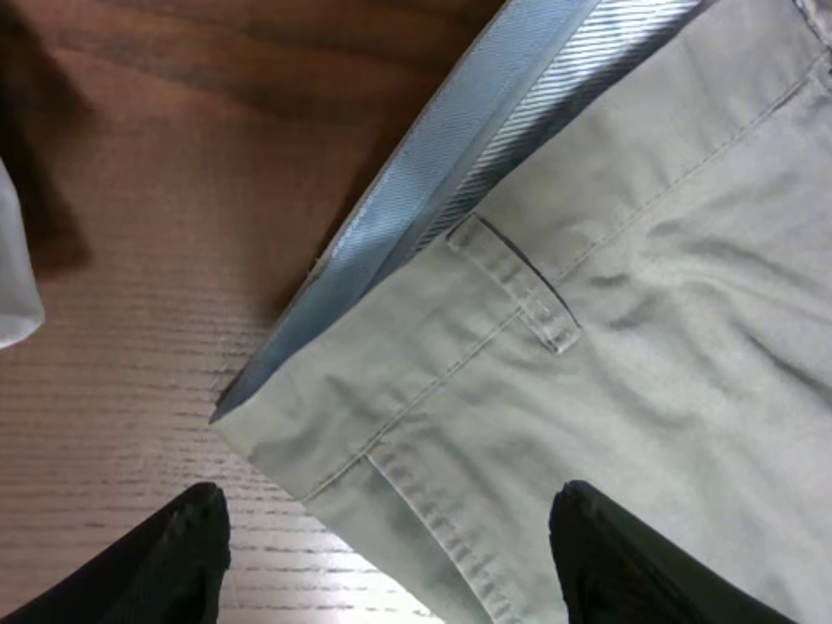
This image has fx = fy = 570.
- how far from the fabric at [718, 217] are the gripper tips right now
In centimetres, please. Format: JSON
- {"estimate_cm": 14.5}
